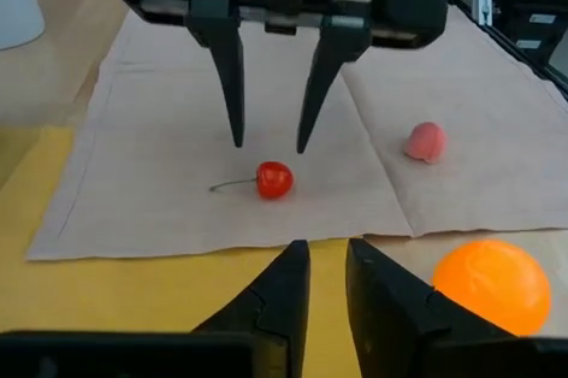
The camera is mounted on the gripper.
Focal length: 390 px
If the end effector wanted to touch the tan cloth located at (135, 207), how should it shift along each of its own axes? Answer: 110 mm left; 39 mm down; 130 mm forward
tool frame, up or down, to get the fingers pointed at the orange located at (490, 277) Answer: down
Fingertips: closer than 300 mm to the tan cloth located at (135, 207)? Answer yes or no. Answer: yes
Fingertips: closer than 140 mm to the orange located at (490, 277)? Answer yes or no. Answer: yes
